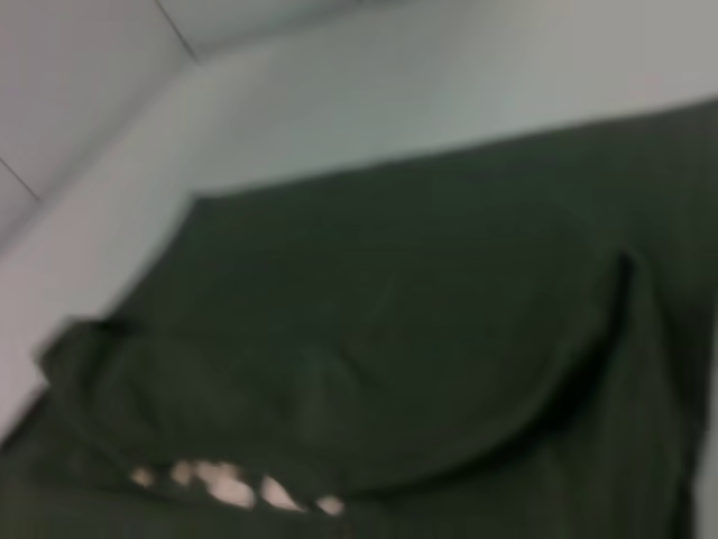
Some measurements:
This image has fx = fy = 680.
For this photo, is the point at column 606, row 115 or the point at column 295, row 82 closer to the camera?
The point at column 606, row 115.
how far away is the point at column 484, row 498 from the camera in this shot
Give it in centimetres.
33.9 cm.
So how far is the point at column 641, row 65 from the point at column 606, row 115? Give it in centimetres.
6.6 cm.
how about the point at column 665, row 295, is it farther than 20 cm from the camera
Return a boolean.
True
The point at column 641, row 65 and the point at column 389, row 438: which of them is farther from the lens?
The point at column 641, row 65.
